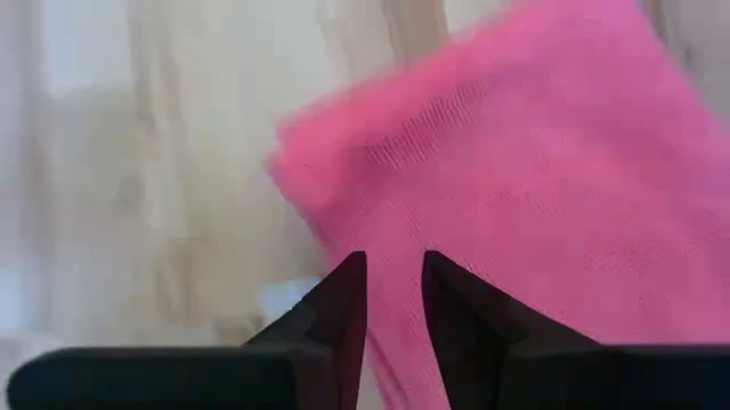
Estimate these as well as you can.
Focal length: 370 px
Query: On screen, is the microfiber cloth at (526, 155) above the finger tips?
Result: Yes
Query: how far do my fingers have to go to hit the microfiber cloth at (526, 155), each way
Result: Right: 4.6cm, then up: 2.7cm, then forward: 3.0cm
